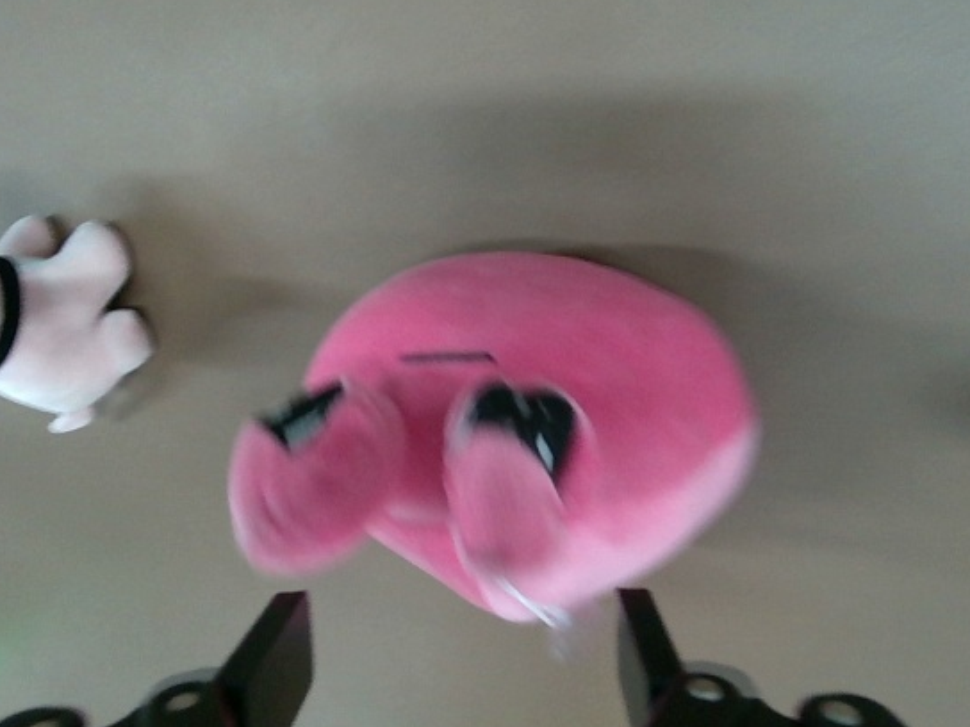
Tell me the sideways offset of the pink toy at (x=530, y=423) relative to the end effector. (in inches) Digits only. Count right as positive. +0.6
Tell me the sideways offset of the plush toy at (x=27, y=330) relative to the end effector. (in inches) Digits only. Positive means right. -10.2
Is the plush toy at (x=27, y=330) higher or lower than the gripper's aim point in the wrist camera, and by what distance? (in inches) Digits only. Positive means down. -2.1
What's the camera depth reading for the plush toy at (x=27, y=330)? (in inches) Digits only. 15.2
